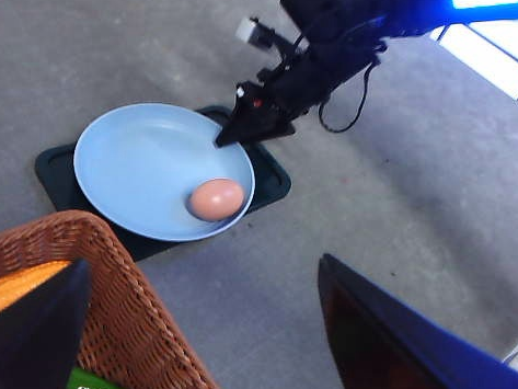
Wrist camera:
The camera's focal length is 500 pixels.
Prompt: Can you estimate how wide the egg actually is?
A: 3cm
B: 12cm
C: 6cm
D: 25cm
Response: C

